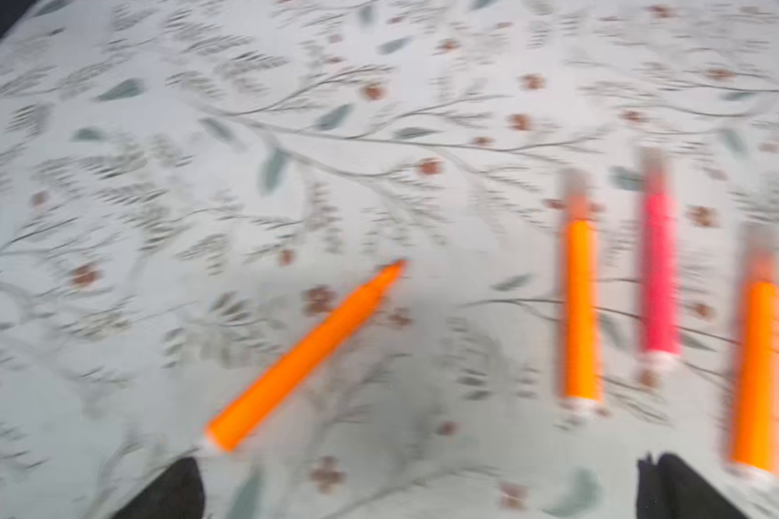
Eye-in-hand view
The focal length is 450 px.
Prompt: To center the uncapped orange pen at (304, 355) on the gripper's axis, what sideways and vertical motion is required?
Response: 2.2 inches to the left, then 2.5 inches down.

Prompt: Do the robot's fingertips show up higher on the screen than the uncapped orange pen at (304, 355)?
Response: No.

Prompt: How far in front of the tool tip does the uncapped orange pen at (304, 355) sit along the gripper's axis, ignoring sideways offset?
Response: ~4.2 inches.

